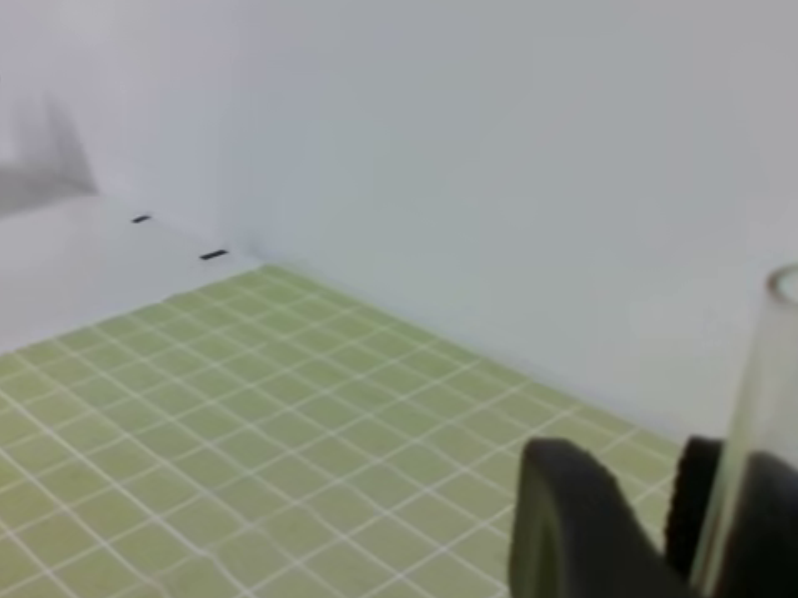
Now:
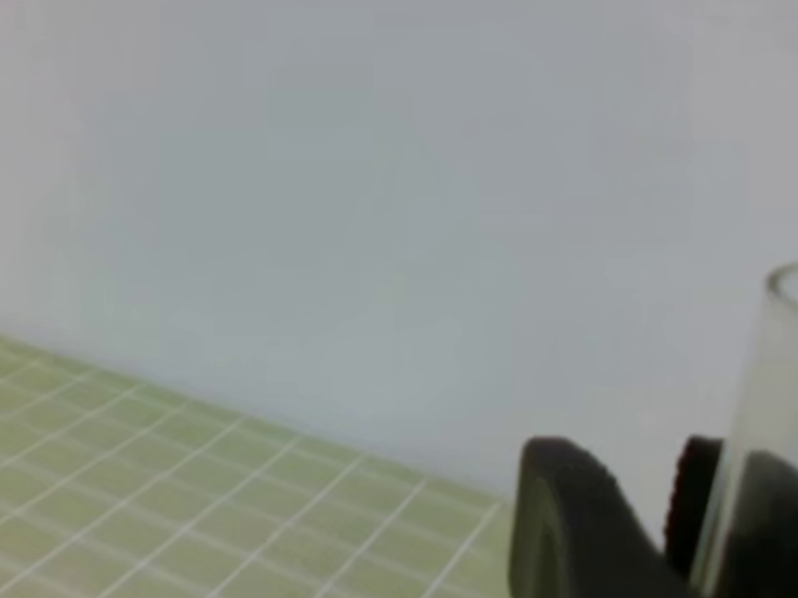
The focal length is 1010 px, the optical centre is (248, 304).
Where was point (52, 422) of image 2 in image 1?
[497, 433]
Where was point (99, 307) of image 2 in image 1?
[540, 320]
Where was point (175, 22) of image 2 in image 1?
[680, 51]
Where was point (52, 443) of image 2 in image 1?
[501, 457]
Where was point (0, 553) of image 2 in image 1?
[475, 568]
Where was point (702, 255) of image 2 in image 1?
out of view
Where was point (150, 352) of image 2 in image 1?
[593, 372]
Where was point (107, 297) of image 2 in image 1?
[552, 312]
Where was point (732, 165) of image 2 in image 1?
out of view
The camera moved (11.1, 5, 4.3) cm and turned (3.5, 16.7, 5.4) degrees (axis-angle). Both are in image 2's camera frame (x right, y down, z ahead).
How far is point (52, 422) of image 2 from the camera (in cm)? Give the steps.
Same point in image 1: (497, 433)
Lens distortion: small
With the camera's turn undone = (497, 433) rotated by (-3.5, -16.7, -5.4) degrees = (213, 482)
Disparity in x = 213 - 52 = 161 px
Pixels from centre = 213 - 248 = -35 px
Depth = (focal length * move right - pixels from centre * move ahead) / disparity = (1010 * 11.1 - (-35) * 4.3) / 161 = (11211 - (-150.5)) / 161 = 11361.5 / 161 = 70.6 cm
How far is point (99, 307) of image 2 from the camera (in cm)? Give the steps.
Same point in image 1: (540, 320)
Lens distortion: small
With the camera's turn undone = (540, 320) rotated by (-3.5, -16.7, -5.4) degrees = (242, 367)
Disparity in x = 242 - 99 = 143 px
Pixels from centre = 242 - 248 = -6 px
Depth = (focal length * move right - pixels from centre * move ahead) / disparity = (1010 * 11.1 - (-6) * 4.3) / 143 = (11211 - (-25.8)) / 143 = 11236.8 / 143 = 78.6 cm
